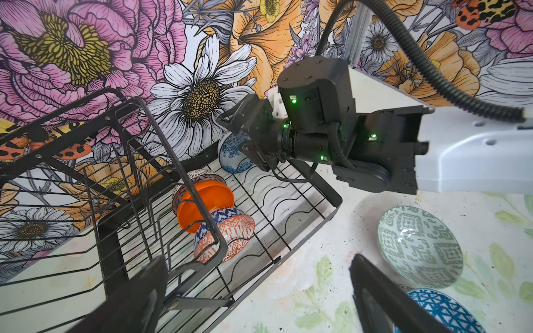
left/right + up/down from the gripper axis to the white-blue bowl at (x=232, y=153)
The sideways and vertical offset from the gripper's axis to the white-blue bowl at (x=232, y=153) is 0.056 m left and 0.088 m down.
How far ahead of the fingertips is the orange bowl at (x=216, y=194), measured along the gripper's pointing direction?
Approx. 0.246 m.
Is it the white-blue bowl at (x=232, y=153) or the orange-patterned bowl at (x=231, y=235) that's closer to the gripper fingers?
closer: the orange-patterned bowl
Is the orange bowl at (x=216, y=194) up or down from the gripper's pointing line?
For pointing at the orange bowl at (x=216, y=194), the required vertical shift in the end effector's frame is down.
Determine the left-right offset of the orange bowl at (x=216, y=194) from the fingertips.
Around 0.082 m left.
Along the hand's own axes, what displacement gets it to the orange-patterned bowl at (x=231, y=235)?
Move 0.047 m left, 0.168 m down and 0.176 m forward.
